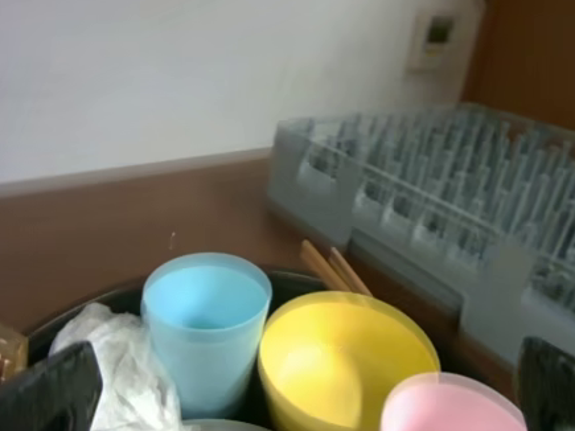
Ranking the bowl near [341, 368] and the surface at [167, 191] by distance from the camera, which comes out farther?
the surface at [167, 191]
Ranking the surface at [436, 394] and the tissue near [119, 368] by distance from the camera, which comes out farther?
the tissue near [119, 368]
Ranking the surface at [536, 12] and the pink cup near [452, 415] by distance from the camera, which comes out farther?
the surface at [536, 12]
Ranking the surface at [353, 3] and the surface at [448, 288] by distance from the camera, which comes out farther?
the surface at [353, 3]
